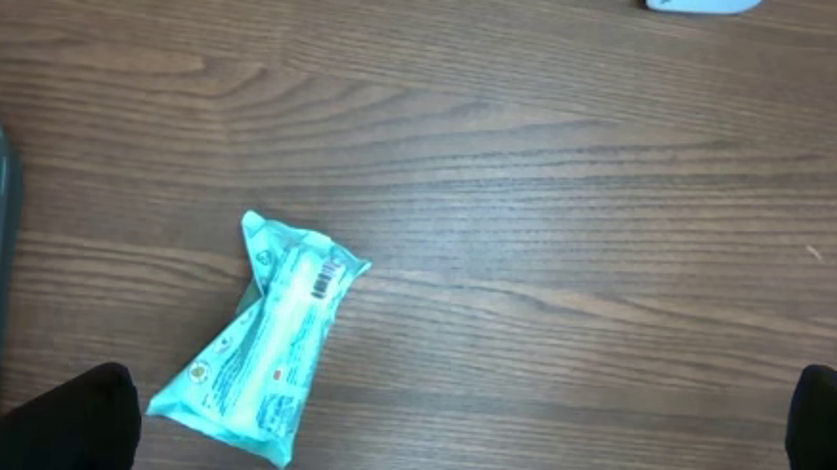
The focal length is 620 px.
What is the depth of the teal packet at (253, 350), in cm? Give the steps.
Physical size ≈ 12.2 cm
Edge pixels: (217, 438), (304, 230)
Apparent size = √((304 − 217)² + (438 − 230)²) = 225 px
Distance = focal length × physical size / apparent size = 620 × 12.2 / 225 = 33.6 cm
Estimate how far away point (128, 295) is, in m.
0.366
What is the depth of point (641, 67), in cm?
45.0
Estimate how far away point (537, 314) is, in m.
0.405
